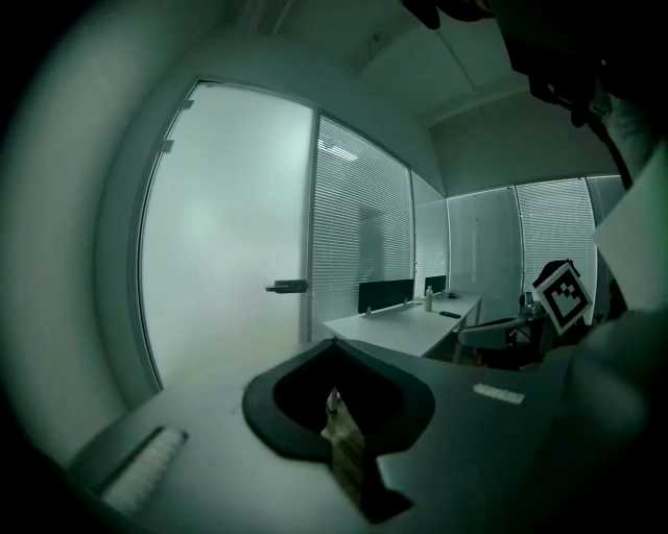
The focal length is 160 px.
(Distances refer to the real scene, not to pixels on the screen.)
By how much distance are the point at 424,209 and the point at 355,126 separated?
49.30 inches

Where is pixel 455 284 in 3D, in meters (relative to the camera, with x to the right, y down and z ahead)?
(1.943, 0.342, 2.138)

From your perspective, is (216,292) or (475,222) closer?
(216,292)

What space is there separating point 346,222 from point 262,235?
0.59 meters

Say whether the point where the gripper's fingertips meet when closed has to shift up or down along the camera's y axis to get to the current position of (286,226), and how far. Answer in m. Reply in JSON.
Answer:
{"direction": "up", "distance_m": 0.262}

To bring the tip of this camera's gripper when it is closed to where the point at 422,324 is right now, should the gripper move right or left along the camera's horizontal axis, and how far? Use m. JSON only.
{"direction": "right", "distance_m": 0.571}

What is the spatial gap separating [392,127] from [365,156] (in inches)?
32.34

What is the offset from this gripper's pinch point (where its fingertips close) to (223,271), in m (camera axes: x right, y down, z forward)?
(-0.561, -0.008, 0.591)

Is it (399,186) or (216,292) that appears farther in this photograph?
(399,186)

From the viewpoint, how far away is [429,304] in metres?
1.19

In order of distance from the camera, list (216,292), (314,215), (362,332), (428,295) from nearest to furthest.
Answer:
1. (216,292)
2. (362,332)
3. (314,215)
4. (428,295)

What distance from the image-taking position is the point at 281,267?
2.840 ft

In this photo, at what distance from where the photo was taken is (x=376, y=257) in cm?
129.0

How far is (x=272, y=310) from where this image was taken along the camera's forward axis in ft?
2.75

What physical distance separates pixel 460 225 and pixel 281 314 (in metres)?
2.75

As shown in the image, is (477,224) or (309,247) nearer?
(309,247)

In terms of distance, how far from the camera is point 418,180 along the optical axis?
5.639ft

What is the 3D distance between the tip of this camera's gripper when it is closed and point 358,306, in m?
1.07

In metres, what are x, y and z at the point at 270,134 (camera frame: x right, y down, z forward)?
(-0.394, -0.812, 0.788)

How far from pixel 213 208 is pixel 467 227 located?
2.99 meters

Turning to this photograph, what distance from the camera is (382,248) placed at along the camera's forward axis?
52.50 inches

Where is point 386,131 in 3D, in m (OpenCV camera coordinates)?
(0.589, -1.459, 1.405)

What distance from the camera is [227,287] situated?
2.328 ft

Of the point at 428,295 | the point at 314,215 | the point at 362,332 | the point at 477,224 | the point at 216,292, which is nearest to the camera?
the point at 216,292

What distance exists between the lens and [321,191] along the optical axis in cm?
100.9

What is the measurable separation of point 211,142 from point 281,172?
45.1cm

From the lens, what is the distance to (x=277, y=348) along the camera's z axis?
0.85 metres
